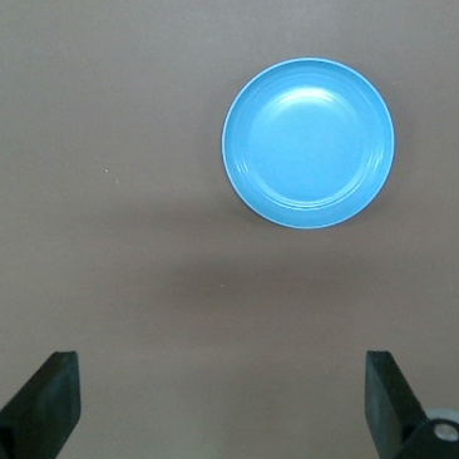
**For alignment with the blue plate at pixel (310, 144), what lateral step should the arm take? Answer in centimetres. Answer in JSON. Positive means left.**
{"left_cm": -7.5}

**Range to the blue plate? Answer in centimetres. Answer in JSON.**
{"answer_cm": 57.7}

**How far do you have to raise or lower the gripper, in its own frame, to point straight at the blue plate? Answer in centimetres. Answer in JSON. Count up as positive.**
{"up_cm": 6.6}

